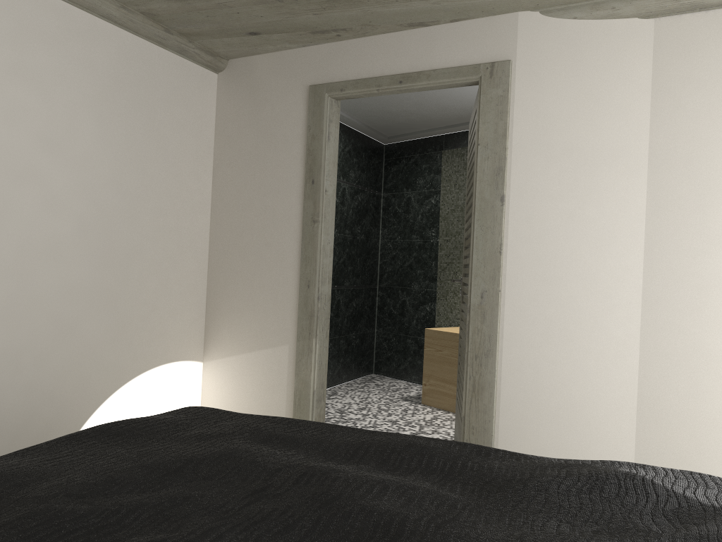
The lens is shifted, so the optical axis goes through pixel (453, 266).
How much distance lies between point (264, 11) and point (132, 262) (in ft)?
5.88

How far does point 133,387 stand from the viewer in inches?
158

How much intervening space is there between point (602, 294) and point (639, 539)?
2.20 metres

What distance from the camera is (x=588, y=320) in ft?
11.0

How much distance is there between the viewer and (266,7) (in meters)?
3.62

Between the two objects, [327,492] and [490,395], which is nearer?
[327,492]

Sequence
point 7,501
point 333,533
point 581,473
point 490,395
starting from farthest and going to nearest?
point 490,395
point 581,473
point 7,501
point 333,533

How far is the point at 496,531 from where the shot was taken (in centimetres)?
120

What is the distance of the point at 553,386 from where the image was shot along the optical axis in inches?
134

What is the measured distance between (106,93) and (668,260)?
341 cm

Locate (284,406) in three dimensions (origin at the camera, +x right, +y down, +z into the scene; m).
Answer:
(-1.17, 0.97, 4.25)

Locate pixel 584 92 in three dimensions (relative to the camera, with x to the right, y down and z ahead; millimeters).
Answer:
(724, -958, 3388)

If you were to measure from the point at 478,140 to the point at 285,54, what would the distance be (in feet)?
5.58

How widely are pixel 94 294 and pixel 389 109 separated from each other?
127 inches

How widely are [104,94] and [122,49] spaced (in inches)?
13.2

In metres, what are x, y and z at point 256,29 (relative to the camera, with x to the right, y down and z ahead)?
(-1.27, -1.53, 3.98)

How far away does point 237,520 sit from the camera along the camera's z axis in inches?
47.3

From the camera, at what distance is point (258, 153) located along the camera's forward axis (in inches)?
174

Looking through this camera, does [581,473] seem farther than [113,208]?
No

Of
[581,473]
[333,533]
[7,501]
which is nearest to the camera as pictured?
[333,533]

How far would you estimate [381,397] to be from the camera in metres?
6.15

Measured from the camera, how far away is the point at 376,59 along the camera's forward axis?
397 centimetres

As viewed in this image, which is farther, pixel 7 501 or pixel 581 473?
pixel 581 473
